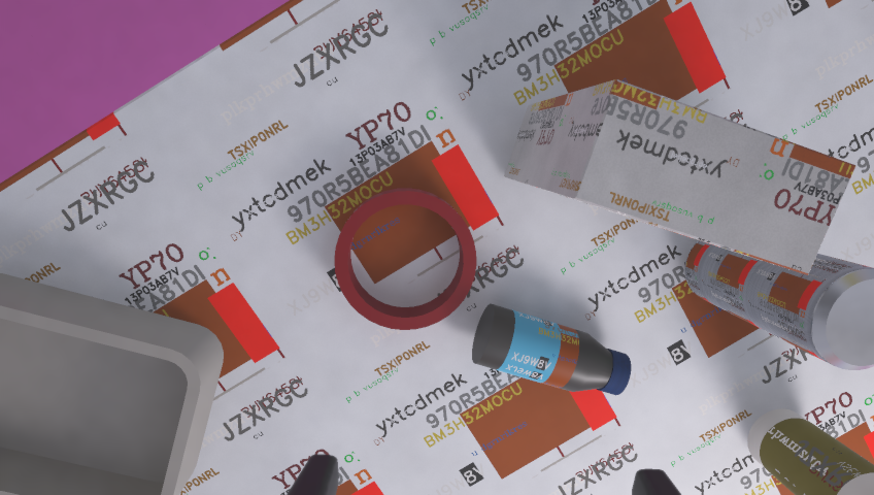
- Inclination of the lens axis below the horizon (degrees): 79
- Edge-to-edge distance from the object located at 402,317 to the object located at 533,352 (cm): 2.0
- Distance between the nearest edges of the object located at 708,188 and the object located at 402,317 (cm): 4.0
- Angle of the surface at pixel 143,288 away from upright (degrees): 90
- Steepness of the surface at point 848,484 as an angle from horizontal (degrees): 89
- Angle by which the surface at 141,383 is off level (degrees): 0
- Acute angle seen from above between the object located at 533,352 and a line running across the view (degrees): 18
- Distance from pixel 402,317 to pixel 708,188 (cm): 20.9
